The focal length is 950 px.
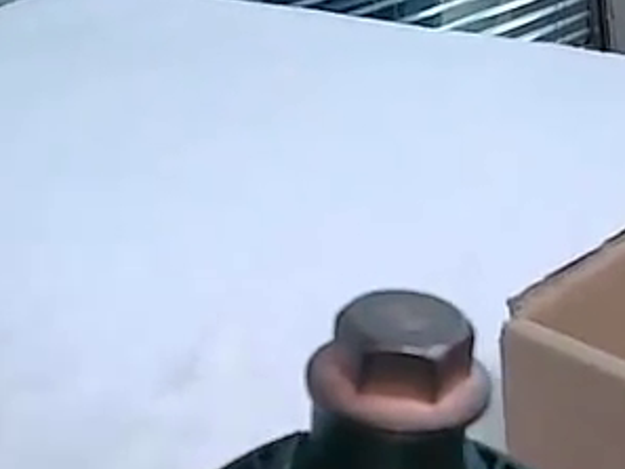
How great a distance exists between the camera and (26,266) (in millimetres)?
320

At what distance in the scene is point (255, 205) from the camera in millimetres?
343

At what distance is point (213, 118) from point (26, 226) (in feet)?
0.361

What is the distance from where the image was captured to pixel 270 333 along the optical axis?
26.3 cm

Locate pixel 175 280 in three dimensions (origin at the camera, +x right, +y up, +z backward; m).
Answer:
(-0.042, -0.014, -0.298)

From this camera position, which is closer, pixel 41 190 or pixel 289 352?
pixel 289 352

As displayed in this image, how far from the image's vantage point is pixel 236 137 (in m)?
0.407

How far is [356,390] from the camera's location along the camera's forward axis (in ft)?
0.333

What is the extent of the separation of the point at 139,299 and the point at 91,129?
0.165 m

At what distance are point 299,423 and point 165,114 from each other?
9.76 inches

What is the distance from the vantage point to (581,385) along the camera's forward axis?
16.6 cm

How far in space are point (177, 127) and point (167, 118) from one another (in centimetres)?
1.3

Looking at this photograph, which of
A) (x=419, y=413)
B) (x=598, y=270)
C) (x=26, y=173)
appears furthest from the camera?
(x=26, y=173)

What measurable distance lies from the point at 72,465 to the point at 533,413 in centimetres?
10.9

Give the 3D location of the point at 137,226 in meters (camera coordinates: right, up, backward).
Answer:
(-0.060, 0.003, -0.338)

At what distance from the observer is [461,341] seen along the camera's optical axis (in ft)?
0.330

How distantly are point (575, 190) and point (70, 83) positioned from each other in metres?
0.286

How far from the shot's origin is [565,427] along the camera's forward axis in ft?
0.569

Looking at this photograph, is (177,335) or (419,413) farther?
(177,335)

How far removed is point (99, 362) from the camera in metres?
0.261

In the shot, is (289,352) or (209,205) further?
(209,205)

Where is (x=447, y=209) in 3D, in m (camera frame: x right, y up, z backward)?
(0.046, 0.009, -0.322)

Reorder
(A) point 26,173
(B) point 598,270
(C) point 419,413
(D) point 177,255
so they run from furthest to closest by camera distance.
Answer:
(A) point 26,173, (D) point 177,255, (B) point 598,270, (C) point 419,413
